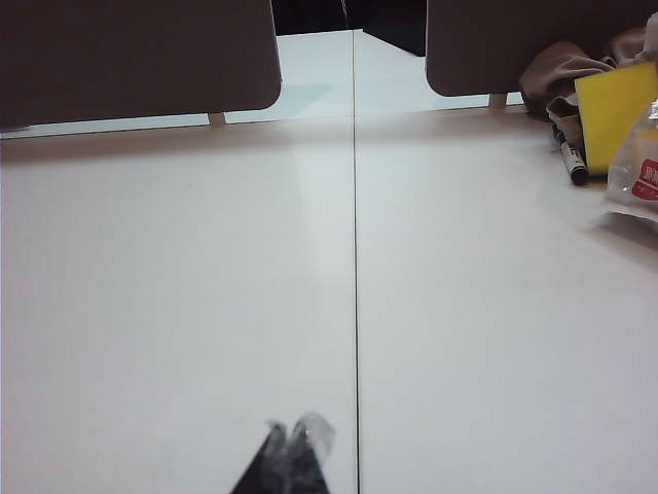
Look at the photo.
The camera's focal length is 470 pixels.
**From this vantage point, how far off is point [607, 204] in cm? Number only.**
39.1

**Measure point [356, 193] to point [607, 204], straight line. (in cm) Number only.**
22.3

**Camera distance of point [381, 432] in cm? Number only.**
24.4

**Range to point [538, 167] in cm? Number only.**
49.9

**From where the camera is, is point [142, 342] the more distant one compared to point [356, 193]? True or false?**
False.

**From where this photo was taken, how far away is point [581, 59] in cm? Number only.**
53.8

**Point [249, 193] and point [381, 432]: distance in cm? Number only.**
31.4

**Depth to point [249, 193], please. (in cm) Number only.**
49.5

